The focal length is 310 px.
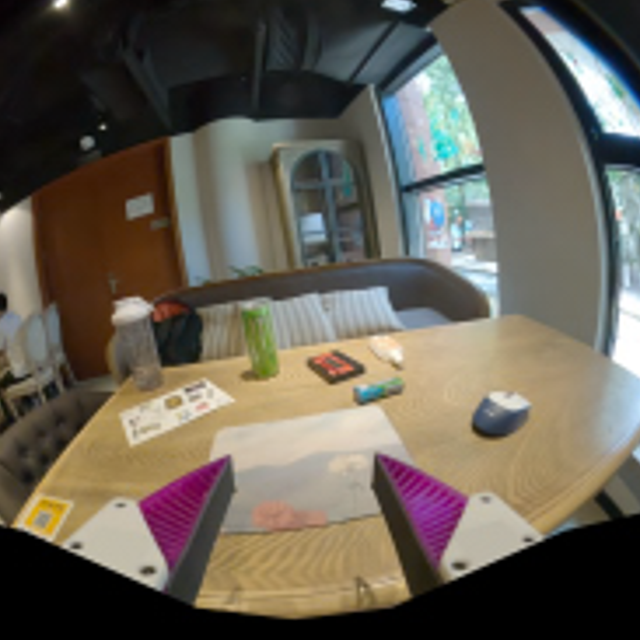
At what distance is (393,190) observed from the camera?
8.002 feet

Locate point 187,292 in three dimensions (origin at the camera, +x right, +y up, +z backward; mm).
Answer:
(-801, 181, -1734)

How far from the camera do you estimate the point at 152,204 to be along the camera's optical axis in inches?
108.12

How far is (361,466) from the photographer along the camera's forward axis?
1.119ft

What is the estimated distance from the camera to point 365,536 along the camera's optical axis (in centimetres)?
24.0

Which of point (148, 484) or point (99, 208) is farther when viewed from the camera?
point (99, 208)

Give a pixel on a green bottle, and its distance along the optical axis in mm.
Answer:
(260, 340), 611 mm

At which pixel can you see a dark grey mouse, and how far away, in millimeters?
[501,410], 349 millimeters

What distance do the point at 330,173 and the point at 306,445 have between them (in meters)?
2.85

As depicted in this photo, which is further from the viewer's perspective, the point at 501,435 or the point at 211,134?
the point at 211,134

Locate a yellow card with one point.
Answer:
[47,512]

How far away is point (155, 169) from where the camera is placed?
8.824 ft

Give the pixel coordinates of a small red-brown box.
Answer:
(333, 368)

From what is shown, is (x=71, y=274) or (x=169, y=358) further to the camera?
(x=71, y=274)

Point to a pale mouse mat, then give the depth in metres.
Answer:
[292,477], 0.335 metres

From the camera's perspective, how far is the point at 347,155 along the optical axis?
271.0cm

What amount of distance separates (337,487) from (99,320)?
11.420 ft

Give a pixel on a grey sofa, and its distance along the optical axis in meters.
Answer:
(306, 309), 1.509 meters

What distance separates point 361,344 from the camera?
754mm

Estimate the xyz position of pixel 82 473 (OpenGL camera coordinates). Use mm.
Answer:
(-375, -240, -325)

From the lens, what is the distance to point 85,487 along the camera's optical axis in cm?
29.6

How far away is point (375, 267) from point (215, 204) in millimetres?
1968

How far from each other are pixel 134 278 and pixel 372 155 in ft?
8.93
